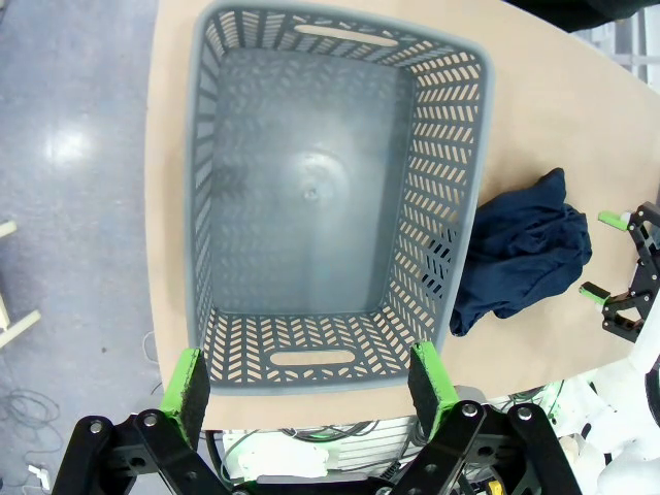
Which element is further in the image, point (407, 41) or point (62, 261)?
point (62, 261)

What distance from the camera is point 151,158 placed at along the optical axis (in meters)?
0.33

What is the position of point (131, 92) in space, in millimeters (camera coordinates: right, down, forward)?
(-642, -510, 1015)

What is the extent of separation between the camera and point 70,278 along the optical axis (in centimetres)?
116.3

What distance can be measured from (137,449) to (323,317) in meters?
0.34

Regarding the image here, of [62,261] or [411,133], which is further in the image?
[62,261]

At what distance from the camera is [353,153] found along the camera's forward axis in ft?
1.22

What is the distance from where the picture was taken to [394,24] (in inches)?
8.76

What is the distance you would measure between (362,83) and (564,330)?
54.8 cm

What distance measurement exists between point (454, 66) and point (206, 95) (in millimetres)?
208

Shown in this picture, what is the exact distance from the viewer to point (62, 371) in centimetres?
126.5

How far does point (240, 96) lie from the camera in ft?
1.07

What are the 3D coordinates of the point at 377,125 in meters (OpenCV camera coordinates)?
(0.049, -0.128, 0.368)

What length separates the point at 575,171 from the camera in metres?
0.46

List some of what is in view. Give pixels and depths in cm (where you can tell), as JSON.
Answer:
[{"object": "grey basket", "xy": [207, 206]}, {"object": "navy garment", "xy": [521, 253], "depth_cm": 37.3}]

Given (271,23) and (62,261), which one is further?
(62,261)

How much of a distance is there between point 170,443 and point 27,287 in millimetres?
1557

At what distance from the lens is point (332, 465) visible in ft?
2.38
